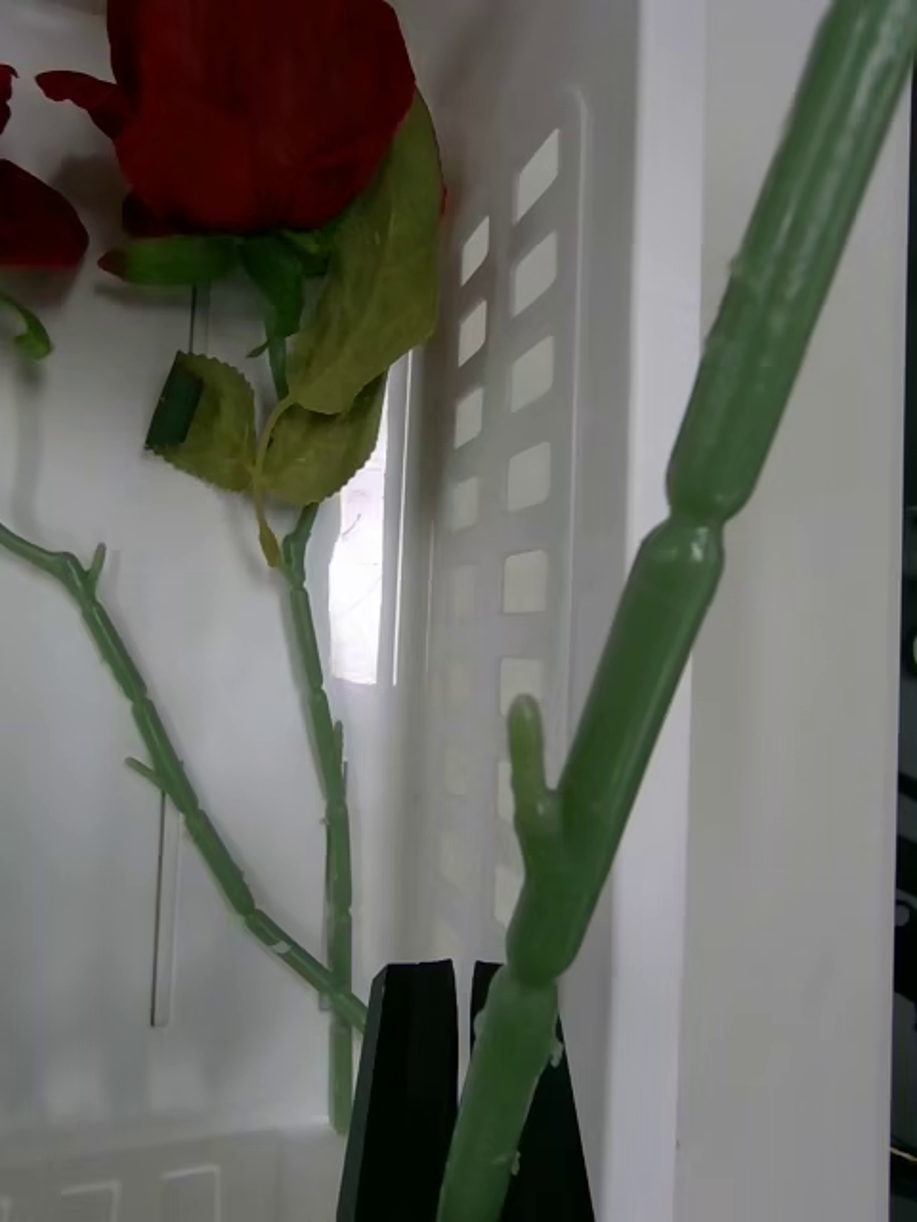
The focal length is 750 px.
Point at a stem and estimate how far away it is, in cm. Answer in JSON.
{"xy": [167, 770], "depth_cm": 21.0}
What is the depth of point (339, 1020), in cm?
22.2
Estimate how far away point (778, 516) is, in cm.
28.4
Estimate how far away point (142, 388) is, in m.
0.212
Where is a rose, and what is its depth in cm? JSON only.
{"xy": [199, 117], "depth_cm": 16.3}
